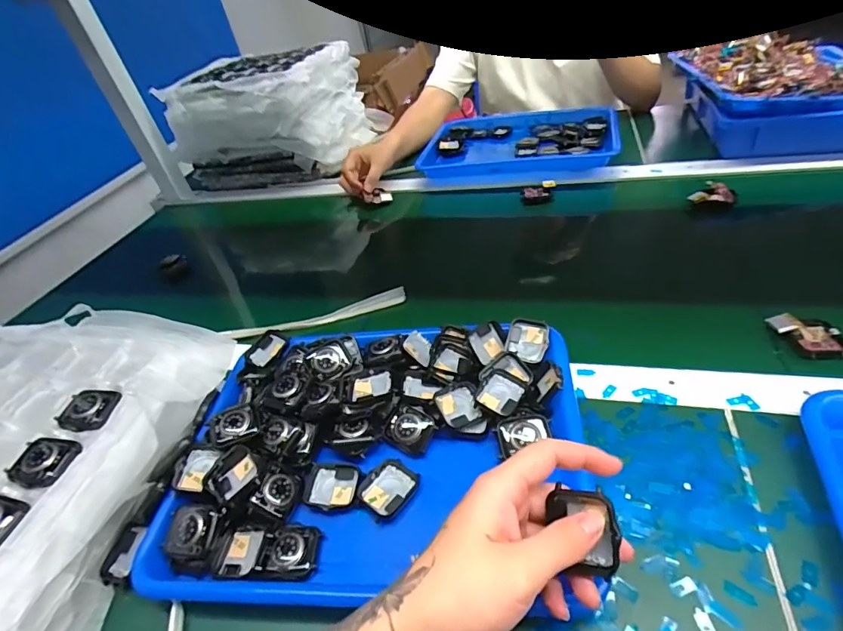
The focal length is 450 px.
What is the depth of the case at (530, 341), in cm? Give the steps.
Edge pixels: (527, 320), (527, 363)
Actual span ≈ 4.2 cm
Span in the image = 363 − 320 = 43 px
Depth = focal length × actual span ÷ span in the image = 450 × 4.2 ÷ 43 = 44.0 cm
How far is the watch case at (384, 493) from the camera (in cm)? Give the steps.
Edge pixels: (406, 467), (369, 510)
Actual span ≈ 4.5 cm
Span in the image = √((406 − 369)² + (510 − 467)²) = 57 px
Depth = focal length × actual span ÷ span in the image = 450 × 4.5 ÷ 57 = 35.5 cm
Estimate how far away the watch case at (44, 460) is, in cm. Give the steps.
Edge pixels: (66, 439), (22, 487)
Actual span ≈ 5.2 cm
Span in the image = √((66 − 22)² + (487 − 439)²) = 65 px
Depth = focal length × actual span ÷ span in the image = 450 × 5.2 ÷ 65 = 36.0 cm
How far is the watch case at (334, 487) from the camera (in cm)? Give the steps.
Edge pixels: (304, 487), (357, 487)
Actual span ≈ 4.4 cm
Span in the image = 357 − 304 = 53 px
Depth = focal length × actual span ÷ span in the image = 450 × 4.4 ÷ 53 = 37.4 cm
